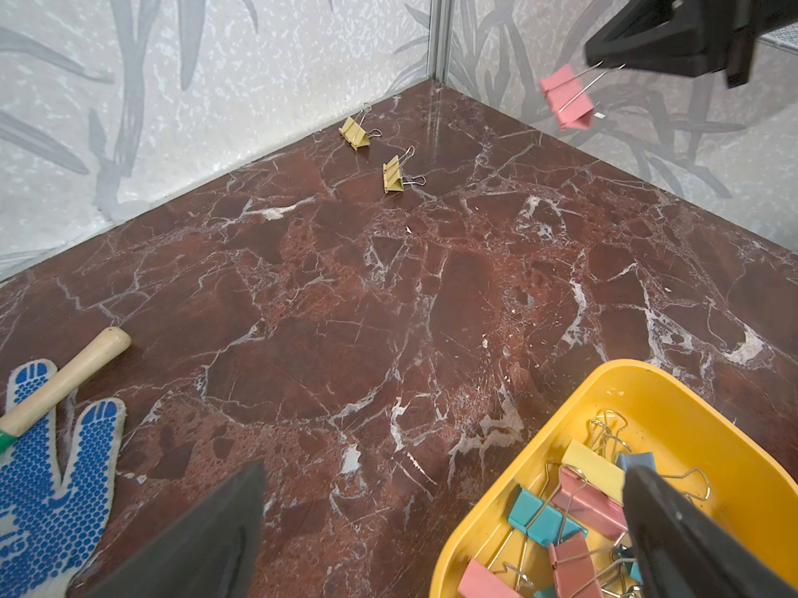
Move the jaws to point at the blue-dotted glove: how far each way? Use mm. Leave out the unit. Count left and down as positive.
266, 153
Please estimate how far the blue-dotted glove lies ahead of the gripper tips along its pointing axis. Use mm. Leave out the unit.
83
